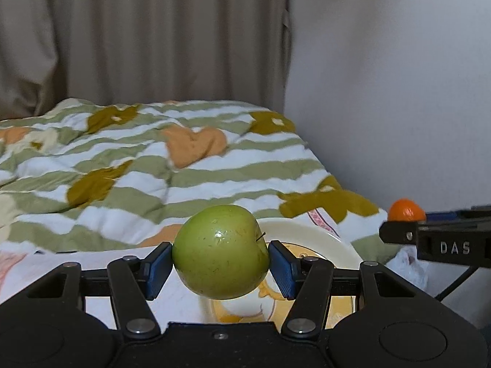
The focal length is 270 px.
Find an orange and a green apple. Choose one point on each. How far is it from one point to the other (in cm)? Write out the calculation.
Orange: pixel (406, 210), depth ≈ 18.5 cm
Green apple: pixel (220, 251), depth ≈ 12.8 cm
Offset in the image plane ≈ 15.0 cm
Depth offset = 18.5 - 12.8 = 5.7 cm
Distance = √(offset in the image plane² + depth offset²) = √(15.0² + 5.7²) = 16.0 cm
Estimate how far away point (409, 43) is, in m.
0.556
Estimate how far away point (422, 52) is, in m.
0.522
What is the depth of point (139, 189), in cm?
65.0
